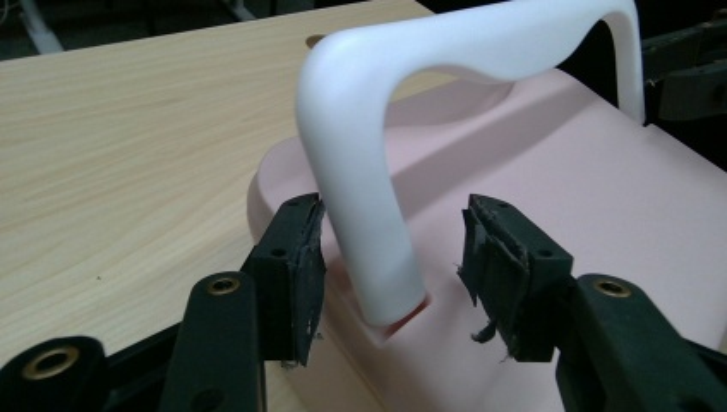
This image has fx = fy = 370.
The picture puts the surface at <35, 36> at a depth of 50.3 inches.
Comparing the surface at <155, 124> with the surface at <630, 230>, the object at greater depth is the surface at <155, 124>.
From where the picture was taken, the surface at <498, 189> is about 6.2 inches away.
